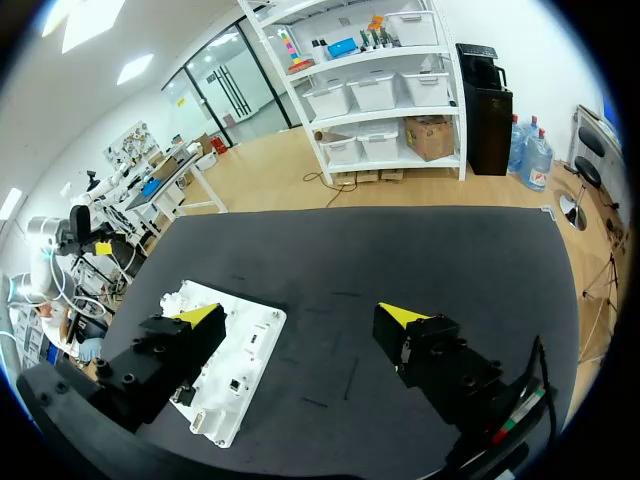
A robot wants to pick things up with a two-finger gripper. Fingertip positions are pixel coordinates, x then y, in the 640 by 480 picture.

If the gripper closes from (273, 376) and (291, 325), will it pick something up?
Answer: No

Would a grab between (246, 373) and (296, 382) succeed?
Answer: No

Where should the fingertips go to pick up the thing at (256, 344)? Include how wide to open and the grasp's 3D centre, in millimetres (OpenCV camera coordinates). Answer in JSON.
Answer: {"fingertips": [[240, 346], [284, 336]], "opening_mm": 77, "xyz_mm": [-69, 156, 273]}

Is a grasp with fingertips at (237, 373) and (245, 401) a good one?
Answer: Yes

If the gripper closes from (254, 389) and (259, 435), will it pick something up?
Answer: No

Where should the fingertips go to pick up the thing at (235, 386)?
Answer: [[240, 402], [242, 373]]

